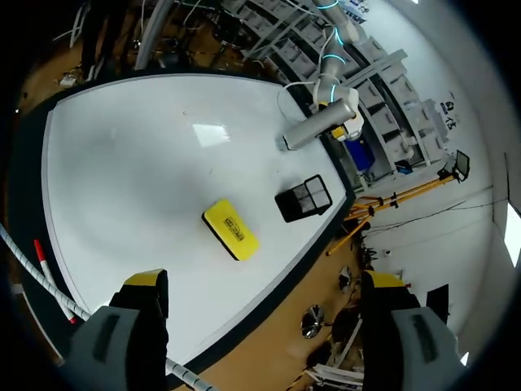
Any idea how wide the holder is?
0.069 meters.
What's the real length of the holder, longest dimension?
0.124 meters.
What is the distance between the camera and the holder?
0.350 meters.
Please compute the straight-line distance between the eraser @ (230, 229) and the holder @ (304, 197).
0.164 meters.
